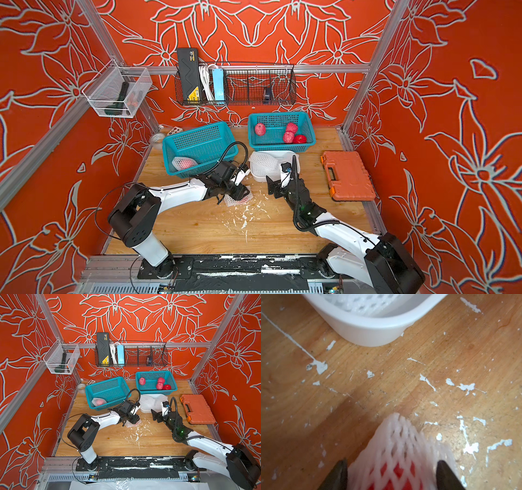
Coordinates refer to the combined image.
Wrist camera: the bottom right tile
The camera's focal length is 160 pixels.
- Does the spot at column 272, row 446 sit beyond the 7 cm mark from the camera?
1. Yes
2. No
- 1.
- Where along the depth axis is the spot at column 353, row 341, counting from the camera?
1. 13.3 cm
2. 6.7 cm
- 1.
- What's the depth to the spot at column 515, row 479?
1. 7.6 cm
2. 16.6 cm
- 2.
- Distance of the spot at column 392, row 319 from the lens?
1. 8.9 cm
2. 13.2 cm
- 1.
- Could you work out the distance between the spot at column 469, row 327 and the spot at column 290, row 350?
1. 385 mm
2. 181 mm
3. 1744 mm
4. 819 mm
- 2.
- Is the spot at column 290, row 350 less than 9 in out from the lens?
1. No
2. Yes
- 2.
